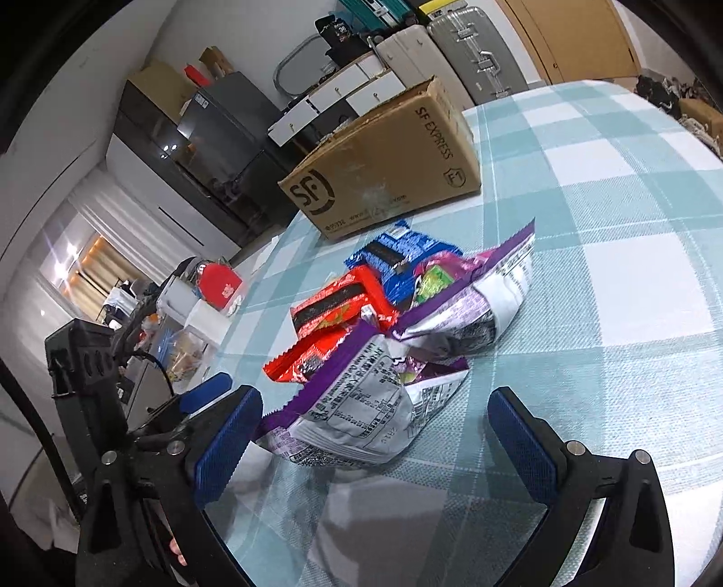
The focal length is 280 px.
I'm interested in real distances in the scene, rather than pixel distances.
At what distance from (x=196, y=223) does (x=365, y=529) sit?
345.8cm

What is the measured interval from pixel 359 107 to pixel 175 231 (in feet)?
9.21

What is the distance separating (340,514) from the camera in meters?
0.13

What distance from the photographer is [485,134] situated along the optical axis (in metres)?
0.29

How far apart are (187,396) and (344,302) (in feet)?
0.54

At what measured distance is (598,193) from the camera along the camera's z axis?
0.465ft

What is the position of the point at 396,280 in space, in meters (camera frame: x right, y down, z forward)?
(0.015, -0.020, 0.182)

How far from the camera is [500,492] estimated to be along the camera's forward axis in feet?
0.31

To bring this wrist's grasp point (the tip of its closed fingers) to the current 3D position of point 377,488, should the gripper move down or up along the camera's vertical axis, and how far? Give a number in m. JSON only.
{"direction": "down", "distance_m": 0.062}

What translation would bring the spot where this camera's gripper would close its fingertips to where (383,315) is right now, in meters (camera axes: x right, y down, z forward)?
(0.004, -0.034, 0.037)

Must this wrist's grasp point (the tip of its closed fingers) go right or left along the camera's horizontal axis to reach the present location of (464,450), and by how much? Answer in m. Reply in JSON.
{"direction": "right", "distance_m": 0.043}

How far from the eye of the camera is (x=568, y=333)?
0.12 metres

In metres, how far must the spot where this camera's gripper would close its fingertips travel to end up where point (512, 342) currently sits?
0.08

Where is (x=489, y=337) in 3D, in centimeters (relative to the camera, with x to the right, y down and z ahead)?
(5.1, 1.2, 11.6)

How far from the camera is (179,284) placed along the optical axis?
0.87 meters

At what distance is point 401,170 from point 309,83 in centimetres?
226.2

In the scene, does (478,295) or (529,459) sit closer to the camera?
(529,459)

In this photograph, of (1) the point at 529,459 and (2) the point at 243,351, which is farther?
(2) the point at 243,351

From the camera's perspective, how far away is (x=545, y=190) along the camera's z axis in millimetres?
178

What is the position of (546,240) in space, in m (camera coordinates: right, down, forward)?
(0.114, -0.047, 0.154)

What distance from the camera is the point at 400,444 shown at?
4.56 inches

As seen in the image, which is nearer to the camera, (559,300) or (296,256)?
(559,300)

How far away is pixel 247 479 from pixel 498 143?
430 millimetres

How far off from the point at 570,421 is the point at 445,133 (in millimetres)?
214

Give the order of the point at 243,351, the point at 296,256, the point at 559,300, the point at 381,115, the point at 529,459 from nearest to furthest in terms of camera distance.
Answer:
the point at 529,459, the point at 559,300, the point at 381,115, the point at 243,351, the point at 296,256

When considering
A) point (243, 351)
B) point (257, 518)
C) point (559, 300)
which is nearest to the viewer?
point (559, 300)

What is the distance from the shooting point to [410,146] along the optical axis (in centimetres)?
20.4
